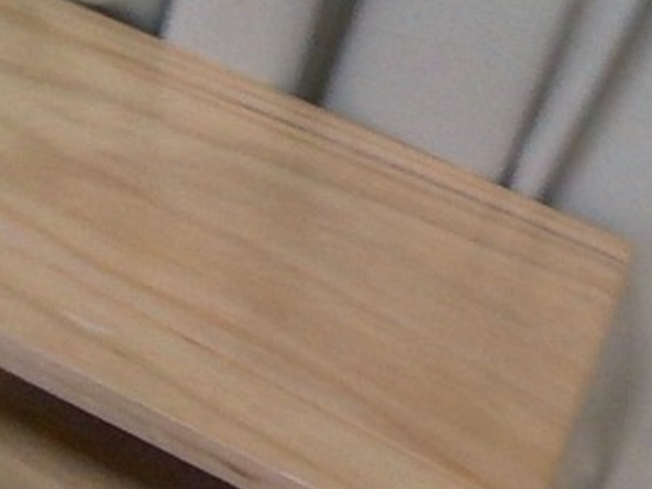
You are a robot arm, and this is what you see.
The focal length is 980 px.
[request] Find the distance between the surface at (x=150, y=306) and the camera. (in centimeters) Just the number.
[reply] 31.0
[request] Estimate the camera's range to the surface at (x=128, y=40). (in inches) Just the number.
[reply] 21.0
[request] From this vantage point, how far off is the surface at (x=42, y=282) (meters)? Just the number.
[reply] 0.307
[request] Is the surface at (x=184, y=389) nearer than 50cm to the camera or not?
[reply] yes
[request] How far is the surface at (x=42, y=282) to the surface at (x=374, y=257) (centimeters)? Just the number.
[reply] 13.2
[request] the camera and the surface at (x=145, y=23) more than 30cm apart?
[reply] yes
